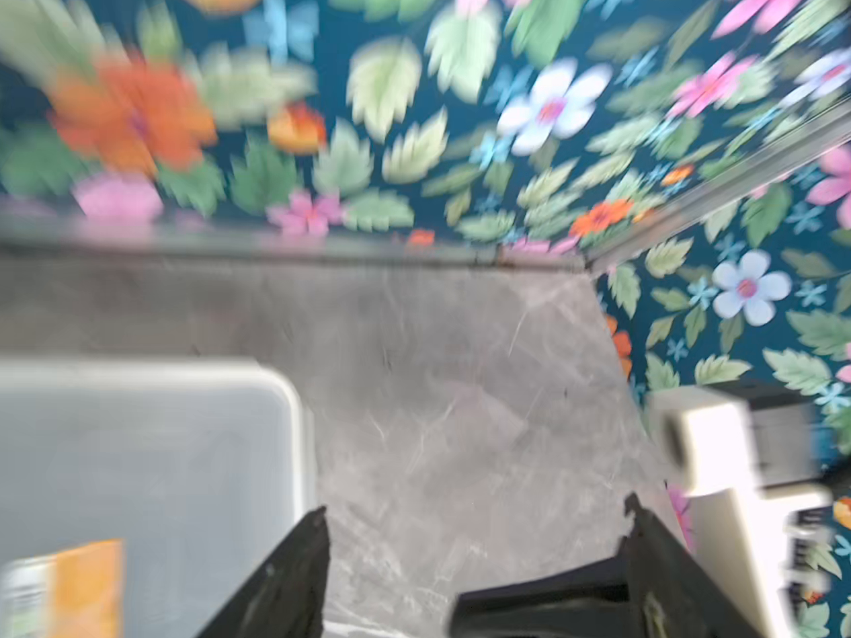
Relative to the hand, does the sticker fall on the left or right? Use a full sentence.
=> With respect to the fingers, the sticker is located on the left.
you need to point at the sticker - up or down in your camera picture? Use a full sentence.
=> As shown by the wrist cam, the gripper reaches the sticker in aim by moving down.
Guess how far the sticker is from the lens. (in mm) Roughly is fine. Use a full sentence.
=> The sticker has a depth from the camera of 208 mm.
